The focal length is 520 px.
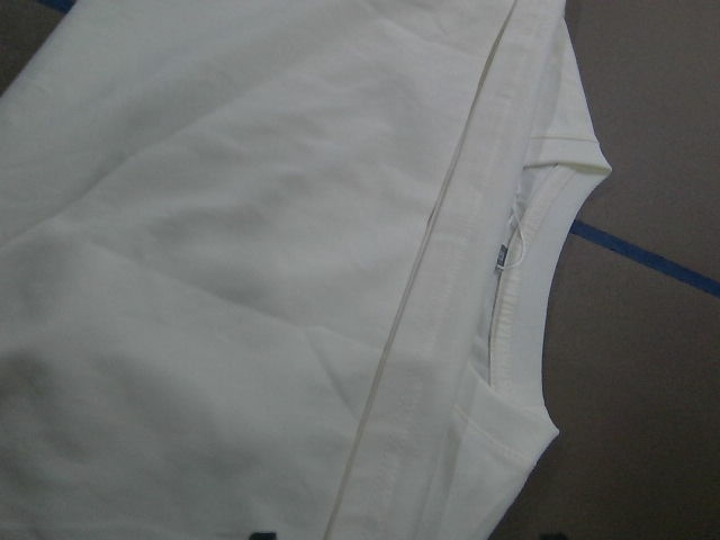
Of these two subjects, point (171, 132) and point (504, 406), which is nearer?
point (504, 406)

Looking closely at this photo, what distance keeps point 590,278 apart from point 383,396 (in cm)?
14.1

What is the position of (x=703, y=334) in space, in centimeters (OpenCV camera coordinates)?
(19.5, 3.8, 29.6)

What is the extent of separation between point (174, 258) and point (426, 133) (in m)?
0.161

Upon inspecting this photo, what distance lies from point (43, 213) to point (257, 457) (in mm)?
154

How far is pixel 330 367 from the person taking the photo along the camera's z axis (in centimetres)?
25.1

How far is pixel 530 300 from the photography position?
0.924ft

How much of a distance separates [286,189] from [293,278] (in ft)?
0.168

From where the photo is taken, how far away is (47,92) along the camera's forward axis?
0.898ft

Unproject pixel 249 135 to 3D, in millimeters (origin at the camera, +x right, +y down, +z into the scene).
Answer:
(-62, -74, 289)

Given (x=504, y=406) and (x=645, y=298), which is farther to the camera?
(x=645, y=298)

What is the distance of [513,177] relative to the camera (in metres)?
0.309

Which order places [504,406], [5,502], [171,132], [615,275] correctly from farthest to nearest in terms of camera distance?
1. [615,275]
2. [171,132]
3. [504,406]
4. [5,502]

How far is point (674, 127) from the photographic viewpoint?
0.352 meters

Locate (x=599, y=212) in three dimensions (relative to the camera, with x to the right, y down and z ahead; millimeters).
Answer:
(144, -34, 316)

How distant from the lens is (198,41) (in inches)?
12.01

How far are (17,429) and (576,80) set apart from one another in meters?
0.375

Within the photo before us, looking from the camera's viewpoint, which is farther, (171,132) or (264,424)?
(171,132)

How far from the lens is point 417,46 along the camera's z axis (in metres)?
0.335

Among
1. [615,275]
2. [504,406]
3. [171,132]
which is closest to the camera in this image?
[504,406]

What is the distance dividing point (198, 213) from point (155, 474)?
0.125m

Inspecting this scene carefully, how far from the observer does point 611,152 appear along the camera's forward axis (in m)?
0.335

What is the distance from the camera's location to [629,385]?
277mm
